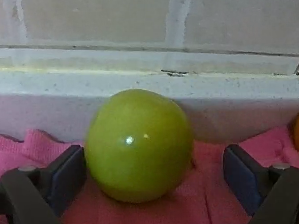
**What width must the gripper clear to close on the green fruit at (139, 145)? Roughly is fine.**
45 millimetres

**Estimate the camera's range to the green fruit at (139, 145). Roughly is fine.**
124 millimetres

